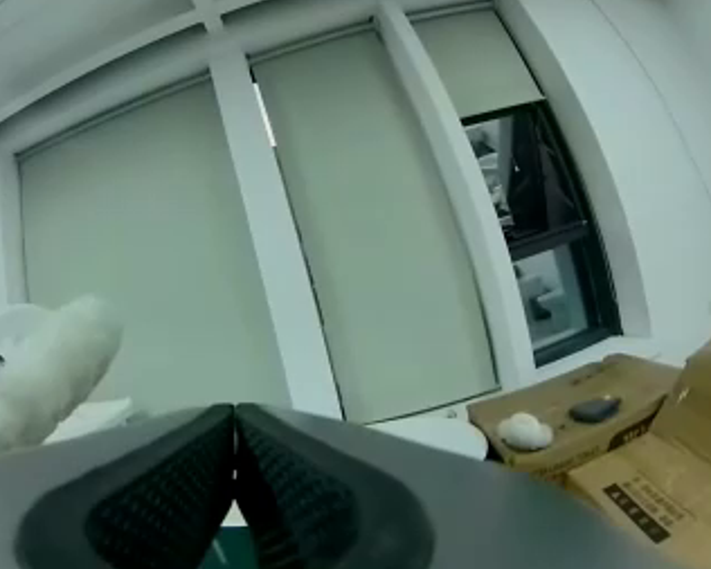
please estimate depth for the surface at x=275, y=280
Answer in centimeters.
145.9cm
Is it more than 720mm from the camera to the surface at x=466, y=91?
Yes
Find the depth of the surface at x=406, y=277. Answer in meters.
1.686m
